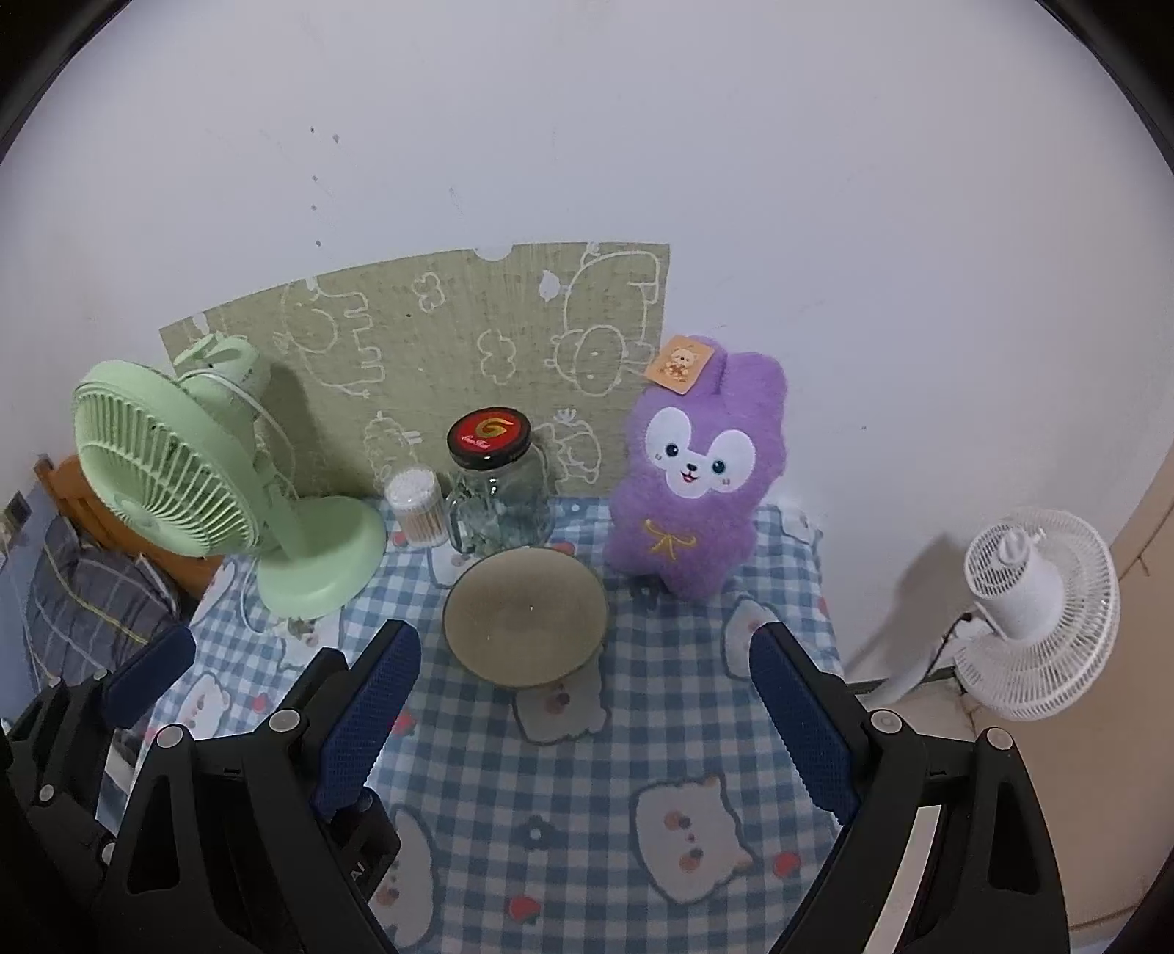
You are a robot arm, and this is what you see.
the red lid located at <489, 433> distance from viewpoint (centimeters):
36.5
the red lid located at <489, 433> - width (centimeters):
7.0
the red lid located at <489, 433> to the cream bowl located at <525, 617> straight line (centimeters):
15.5
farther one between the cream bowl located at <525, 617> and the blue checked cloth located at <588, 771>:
cream bowl
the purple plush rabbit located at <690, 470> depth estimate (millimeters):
344
